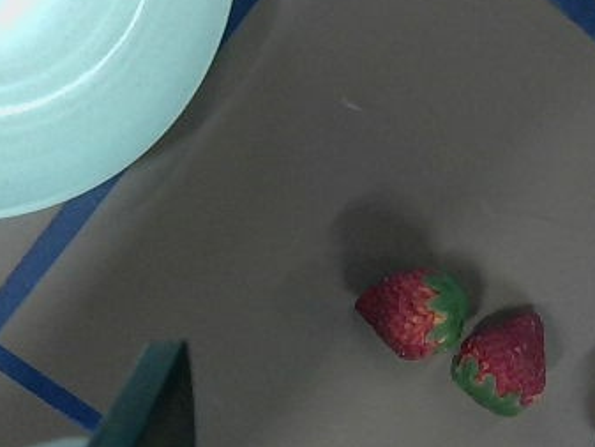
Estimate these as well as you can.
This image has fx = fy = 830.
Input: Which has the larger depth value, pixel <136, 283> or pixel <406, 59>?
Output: pixel <136, 283>
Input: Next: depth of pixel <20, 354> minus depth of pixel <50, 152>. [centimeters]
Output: 5.1
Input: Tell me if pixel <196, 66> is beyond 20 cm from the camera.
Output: Yep
